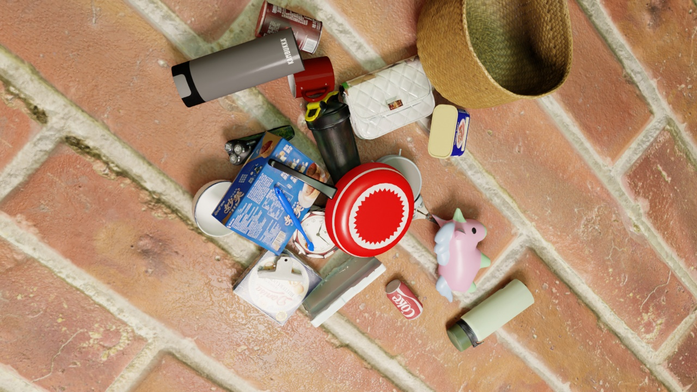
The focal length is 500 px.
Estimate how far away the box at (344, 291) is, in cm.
110.7
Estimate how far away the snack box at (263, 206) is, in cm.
102.1
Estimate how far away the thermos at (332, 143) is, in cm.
106.6
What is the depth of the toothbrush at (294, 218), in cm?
102.3
